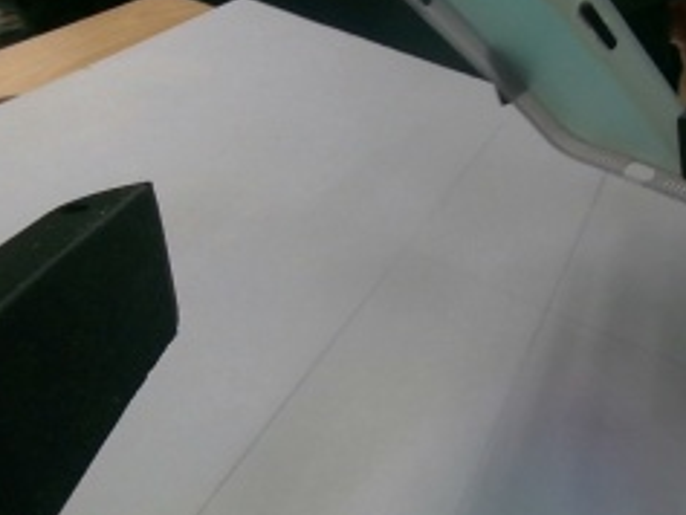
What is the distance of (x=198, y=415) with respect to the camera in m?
0.291

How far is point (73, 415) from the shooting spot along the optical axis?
7.4 cm

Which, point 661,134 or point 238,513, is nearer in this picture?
point 661,134

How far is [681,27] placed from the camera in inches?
9.19

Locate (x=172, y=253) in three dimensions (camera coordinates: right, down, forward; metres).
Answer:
(-0.093, -0.002, 0.368)

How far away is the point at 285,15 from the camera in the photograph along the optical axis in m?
0.622

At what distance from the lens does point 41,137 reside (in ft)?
1.448

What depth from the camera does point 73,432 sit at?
74mm

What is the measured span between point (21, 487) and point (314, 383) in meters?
0.242

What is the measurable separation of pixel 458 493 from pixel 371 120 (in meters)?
0.308

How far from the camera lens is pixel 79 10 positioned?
5.822ft

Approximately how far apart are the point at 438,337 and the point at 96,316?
266 millimetres

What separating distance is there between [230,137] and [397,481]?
0.919 ft

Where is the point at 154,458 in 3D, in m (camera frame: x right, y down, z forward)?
(-0.076, 0.084, 0.275)

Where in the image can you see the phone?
(525, 30)

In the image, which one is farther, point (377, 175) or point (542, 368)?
point (377, 175)

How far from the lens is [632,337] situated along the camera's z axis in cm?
33.6

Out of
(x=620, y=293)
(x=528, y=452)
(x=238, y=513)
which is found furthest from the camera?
(x=620, y=293)
